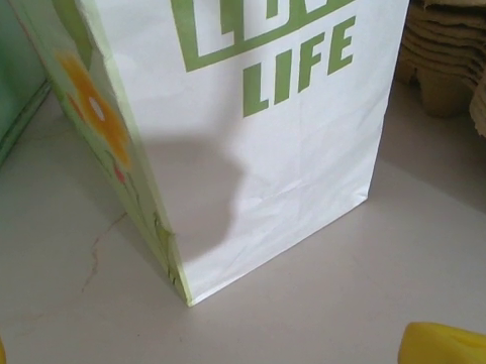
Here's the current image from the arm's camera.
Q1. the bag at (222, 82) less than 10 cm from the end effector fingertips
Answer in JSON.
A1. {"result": true}

